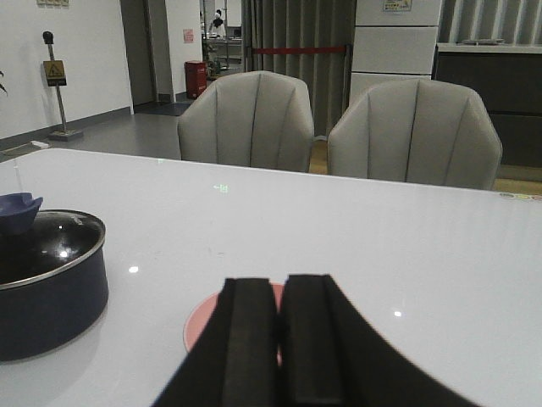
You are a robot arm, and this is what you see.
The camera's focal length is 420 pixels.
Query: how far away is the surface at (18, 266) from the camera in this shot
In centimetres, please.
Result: 39.9 cm
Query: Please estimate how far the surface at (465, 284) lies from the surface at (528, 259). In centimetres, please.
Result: 13.4 cm
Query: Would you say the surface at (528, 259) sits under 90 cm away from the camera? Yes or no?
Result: Yes
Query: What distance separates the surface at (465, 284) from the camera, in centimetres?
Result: 54.2 cm
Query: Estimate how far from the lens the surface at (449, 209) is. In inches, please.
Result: 30.0 in
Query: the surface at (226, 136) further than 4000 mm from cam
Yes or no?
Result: No
